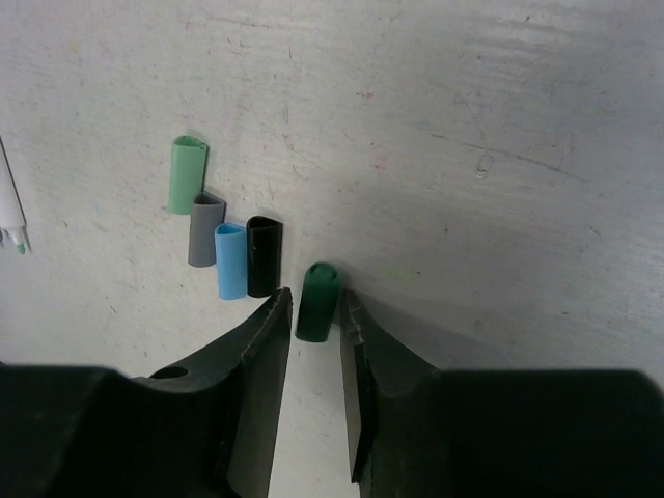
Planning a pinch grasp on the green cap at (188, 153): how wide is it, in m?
0.012 m

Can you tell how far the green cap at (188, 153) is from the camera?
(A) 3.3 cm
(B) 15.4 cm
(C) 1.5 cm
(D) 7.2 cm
(B)

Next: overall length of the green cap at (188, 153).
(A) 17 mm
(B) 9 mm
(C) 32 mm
(C)

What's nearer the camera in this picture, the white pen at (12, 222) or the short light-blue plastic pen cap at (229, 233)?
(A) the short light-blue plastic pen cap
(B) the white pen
(A)

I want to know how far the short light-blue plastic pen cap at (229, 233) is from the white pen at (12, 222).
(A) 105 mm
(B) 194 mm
(B)

